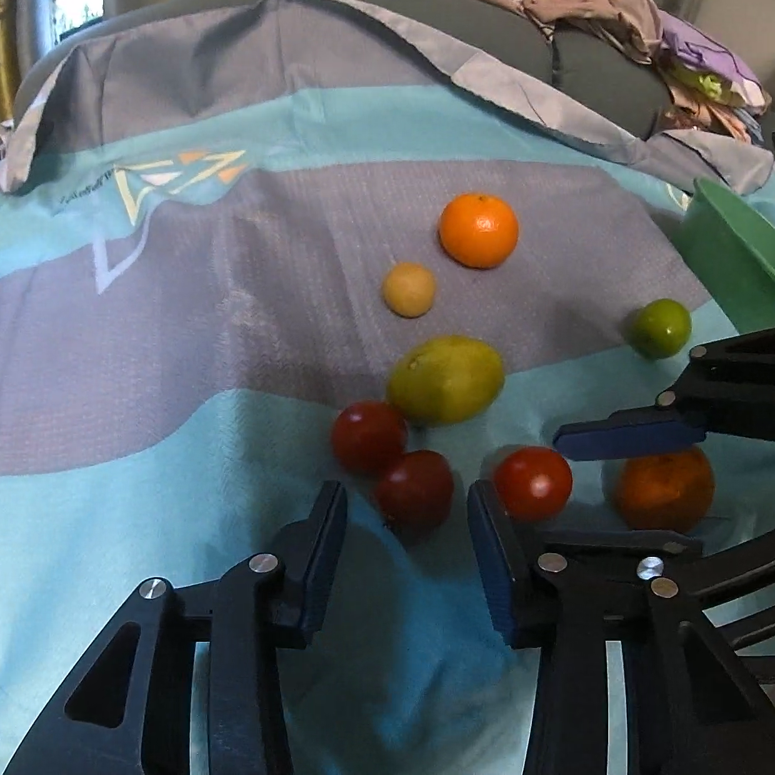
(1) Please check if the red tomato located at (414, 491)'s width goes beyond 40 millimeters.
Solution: nope
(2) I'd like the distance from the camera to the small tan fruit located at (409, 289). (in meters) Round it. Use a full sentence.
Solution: Measured from the camera, the small tan fruit located at (409, 289) is 0.17 meters away.
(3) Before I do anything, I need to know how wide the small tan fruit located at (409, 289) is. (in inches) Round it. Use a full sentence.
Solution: For the small tan fruit located at (409, 289), the width is 1 inch.
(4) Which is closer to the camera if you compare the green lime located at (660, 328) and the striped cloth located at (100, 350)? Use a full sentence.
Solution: Of the green lime located at (660, 328) and the striped cloth located at (100, 350), the camera is closer to the striped cloth.
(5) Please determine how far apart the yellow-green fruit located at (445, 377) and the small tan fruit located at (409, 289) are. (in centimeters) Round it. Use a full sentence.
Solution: A straight line from the yellow-green fruit located at (445, 377) to the small tan fruit located at (409, 289) would be 6 centimeters long.
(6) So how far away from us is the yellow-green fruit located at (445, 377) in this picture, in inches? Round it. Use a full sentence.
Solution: The distance from the camera to the yellow-green fruit located at (445, 377) is 5 inches.
